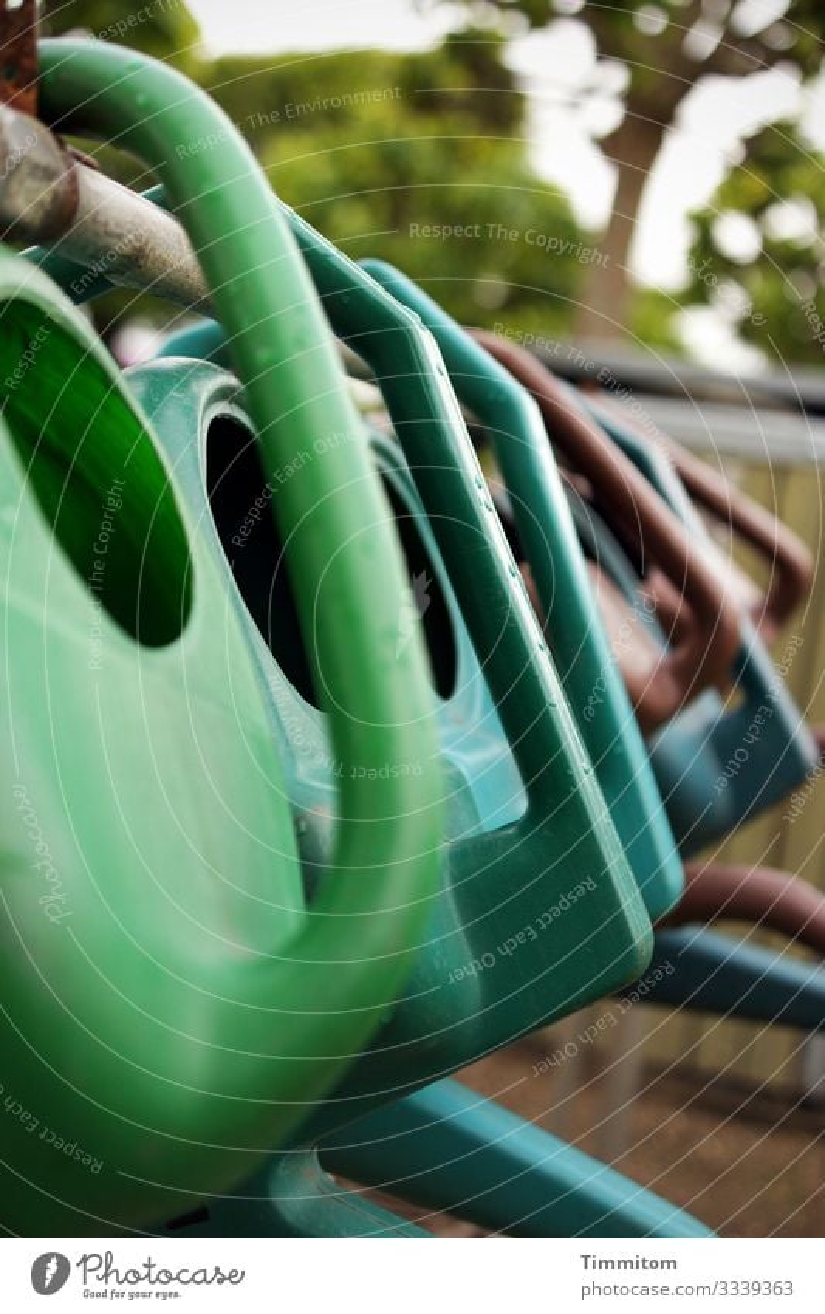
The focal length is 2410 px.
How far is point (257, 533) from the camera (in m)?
0.855
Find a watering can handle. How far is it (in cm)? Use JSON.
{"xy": [364, 619], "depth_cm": 63.5}
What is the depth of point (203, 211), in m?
0.634
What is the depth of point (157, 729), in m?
0.670
